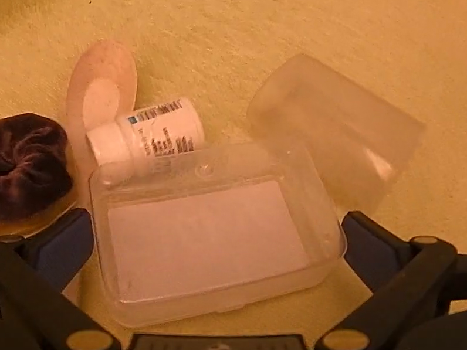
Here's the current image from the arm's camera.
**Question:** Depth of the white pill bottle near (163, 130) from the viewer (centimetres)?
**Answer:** Roughly 17.8 centimetres.

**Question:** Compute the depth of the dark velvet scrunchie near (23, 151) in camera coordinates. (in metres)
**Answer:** Roughly 0.155 metres.

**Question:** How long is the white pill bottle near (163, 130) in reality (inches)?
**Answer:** Roughly 1.8 inches.

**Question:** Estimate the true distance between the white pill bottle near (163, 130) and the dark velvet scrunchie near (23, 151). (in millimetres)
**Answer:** Roughly 57 millimetres.

